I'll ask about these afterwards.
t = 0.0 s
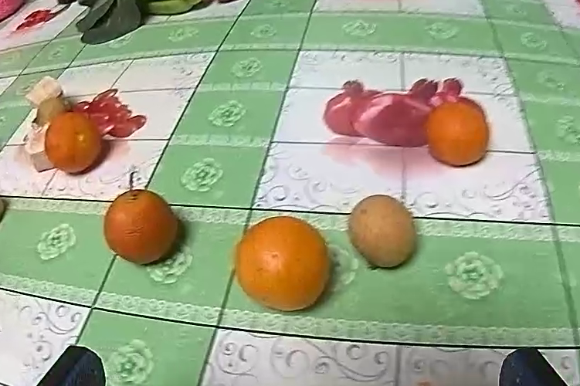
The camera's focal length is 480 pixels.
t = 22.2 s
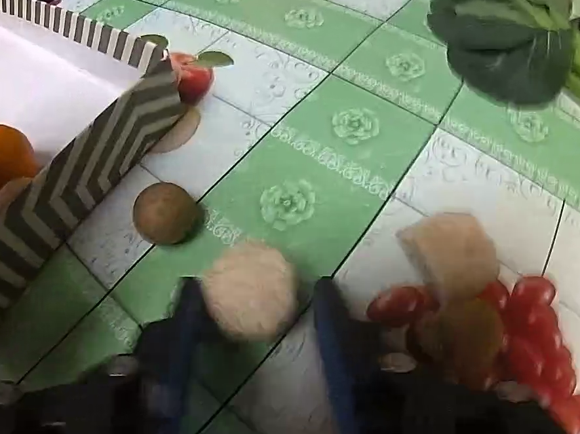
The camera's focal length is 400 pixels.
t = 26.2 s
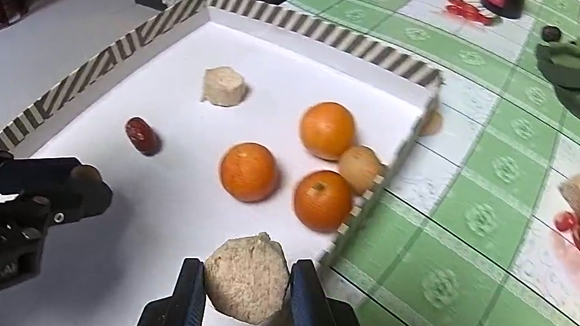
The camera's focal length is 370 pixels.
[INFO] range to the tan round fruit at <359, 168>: 19 cm
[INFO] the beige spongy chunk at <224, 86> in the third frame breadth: 3 cm
